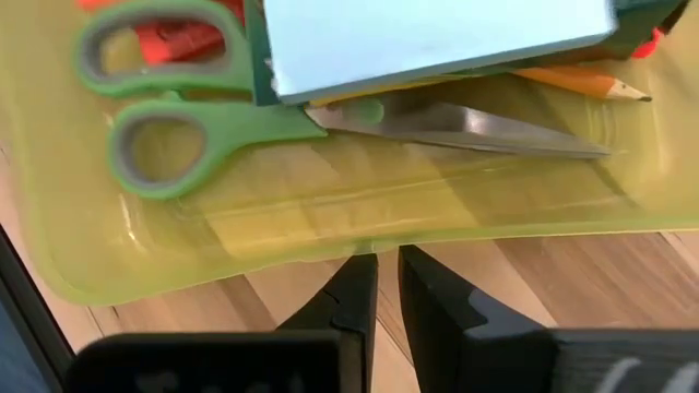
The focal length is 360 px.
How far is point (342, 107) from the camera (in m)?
0.116
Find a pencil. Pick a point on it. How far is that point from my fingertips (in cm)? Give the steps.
Where the fingertips would meet: at (390, 258), depth ≈ 10.9 cm
Pencil: at (579, 81), depth ≈ 11.5 cm
Ahead = object depth − fingertip depth = 11.5 − 10.9 = 0.6 cm
Right of the fingertips ≈ 6.2 cm
Down from the fingertips ≈ -5.7 cm
Distance = √(ahead² + right² + down²) = √(0.6² + 6.2² + (-5.7)²) = 8.4 cm
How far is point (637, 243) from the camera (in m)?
0.121
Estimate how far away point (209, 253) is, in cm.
14.9
